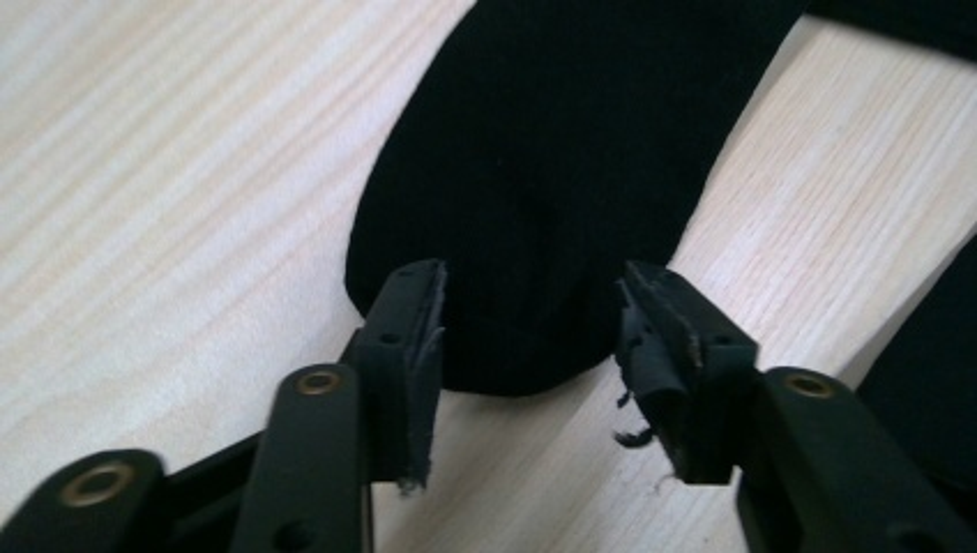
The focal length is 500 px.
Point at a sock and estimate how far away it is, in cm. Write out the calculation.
Position in the image: (581, 95)
Opposite edges: (419, 85), (683, 226)
Span in the image = √((683 − 419)² + (226 − 85)²) = 299 px
Physical span ≈ 7.6 cm
Depth = focal length × physical span / span in the image = 500 × 7.6 / 299 = 12.7 cm
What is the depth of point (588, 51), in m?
0.128
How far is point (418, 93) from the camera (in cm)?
13.0
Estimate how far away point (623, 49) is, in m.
0.130
